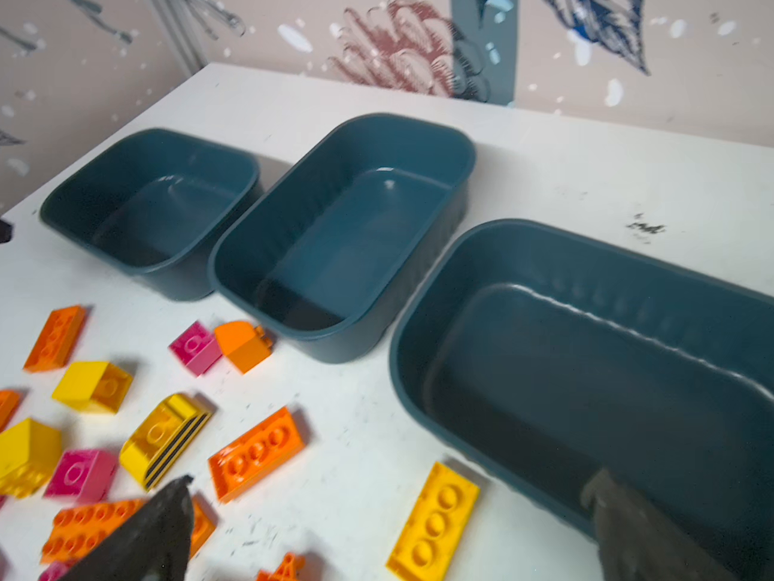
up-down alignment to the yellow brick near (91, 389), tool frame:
Down: 14.4cm
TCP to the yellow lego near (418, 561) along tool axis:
7.6cm
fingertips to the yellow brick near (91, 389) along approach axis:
19.2cm
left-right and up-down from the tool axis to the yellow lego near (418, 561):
Right: 1.5cm / down: 16.4cm
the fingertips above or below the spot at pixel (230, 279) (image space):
Below
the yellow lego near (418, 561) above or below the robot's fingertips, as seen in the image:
Below
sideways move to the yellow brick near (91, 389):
Left: 24.4cm
